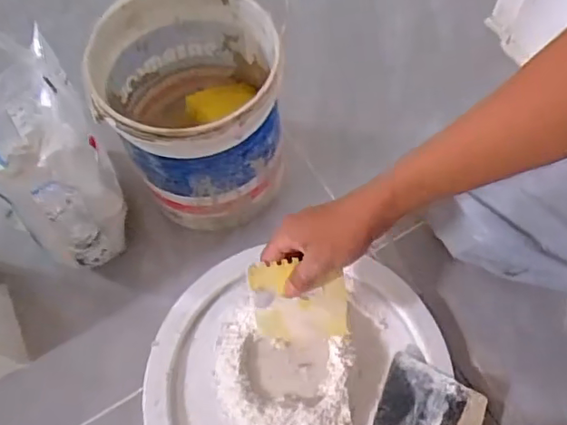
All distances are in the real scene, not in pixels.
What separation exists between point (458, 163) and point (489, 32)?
0.461 meters

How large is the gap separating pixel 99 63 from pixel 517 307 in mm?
497

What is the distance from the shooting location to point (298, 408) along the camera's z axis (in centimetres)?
53.9

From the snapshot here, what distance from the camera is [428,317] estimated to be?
23.21 inches

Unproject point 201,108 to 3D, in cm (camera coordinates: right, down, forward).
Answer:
(-8.9, -11.4, 61.9)

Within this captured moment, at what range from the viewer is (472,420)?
54.6cm

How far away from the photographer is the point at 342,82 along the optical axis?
0.776 metres

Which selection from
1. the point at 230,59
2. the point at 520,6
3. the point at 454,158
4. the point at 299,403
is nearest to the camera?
the point at 454,158

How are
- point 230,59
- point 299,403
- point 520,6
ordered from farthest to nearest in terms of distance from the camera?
point 520,6 → point 230,59 → point 299,403

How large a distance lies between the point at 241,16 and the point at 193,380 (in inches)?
14.54

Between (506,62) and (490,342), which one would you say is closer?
(490,342)

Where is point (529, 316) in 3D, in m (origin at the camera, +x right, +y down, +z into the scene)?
(0.261, 0.111, 0.595)

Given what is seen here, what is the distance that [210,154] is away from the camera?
1.674 ft

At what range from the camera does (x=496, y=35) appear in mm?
778

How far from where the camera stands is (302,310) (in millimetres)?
520

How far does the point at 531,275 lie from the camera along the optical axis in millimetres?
546

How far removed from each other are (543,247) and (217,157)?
12.06 inches

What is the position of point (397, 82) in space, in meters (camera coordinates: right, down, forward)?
(0.159, -0.182, 0.782)

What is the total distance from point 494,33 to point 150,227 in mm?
537

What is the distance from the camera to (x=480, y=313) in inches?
23.40

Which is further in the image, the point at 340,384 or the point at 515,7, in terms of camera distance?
the point at 515,7

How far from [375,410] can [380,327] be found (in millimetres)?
85

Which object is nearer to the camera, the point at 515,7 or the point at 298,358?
the point at 298,358
